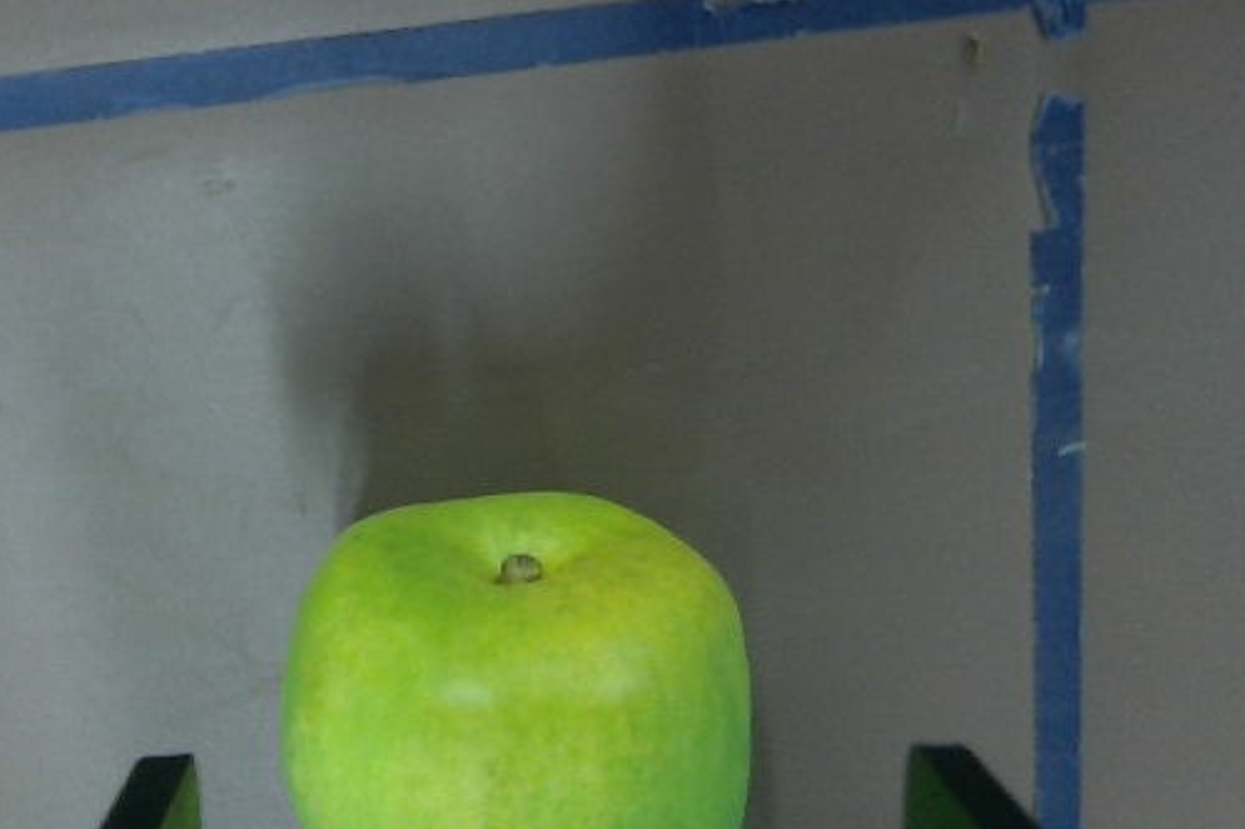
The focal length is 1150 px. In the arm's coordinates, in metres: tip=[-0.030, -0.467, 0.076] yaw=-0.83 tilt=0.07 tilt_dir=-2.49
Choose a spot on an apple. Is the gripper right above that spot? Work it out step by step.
Apple: pixel (516, 745)
Where the gripper would land: (539, 731)
Gap right in the picture ~ -0.003 m
Gap up in the picture ~ -0.002 m
Picture right, in the arm's axes = (cos(yaw), sin(yaw)) = (cos(-0.83), sin(-0.83)) = (0.675, -0.738)
Picture up, in the arm's axes = (-sin(yaw), cos(yaw)) = (0.738, 0.675)
Move = gap right * picture right + gap up * picture up = -0.003 * (0.675, -0.738) + (-0.002) * (0.738, 0.675) = (-0.004, 0.001) m
New position = tip + move = (-0.030, -0.467) + (-0.004, 0.001) = (-0.034, -0.466) m
Distance to move = sqrt((-0.004)**2 + 0.001**2) = 0.004 m
Lined up (within 0.02 m)? 0.004 < 0.02, so yes
